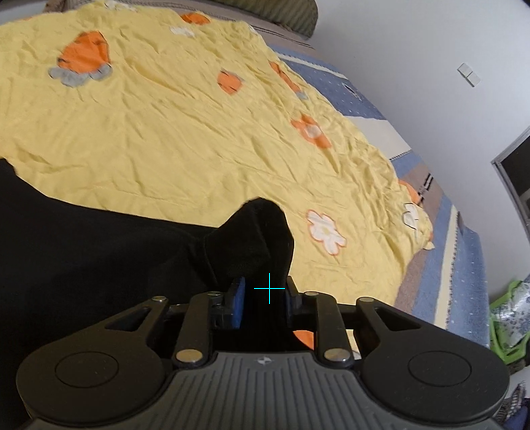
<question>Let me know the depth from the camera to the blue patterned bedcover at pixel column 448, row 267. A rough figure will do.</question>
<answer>Maybe 640 mm.</answer>
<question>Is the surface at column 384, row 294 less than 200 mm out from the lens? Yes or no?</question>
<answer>No.</answer>
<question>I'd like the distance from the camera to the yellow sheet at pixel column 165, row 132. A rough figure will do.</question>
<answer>Its depth is about 261 mm.</answer>
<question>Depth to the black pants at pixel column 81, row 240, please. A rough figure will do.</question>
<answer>I'd say 149 mm.</answer>
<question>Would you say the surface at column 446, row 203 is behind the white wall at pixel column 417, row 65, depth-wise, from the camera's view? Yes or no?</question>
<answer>No.</answer>
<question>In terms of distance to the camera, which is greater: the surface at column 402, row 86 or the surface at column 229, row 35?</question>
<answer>I'd go with the surface at column 402, row 86.</answer>
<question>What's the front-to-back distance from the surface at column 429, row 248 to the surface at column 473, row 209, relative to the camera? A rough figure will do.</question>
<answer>The gap is 605 mm.</answer>
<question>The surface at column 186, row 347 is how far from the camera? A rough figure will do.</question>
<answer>Its depth is about 62 mm.</answer>
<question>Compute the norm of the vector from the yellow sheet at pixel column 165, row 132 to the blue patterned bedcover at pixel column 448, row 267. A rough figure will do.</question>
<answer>Roughly 833 mm in a straight line.</answer>
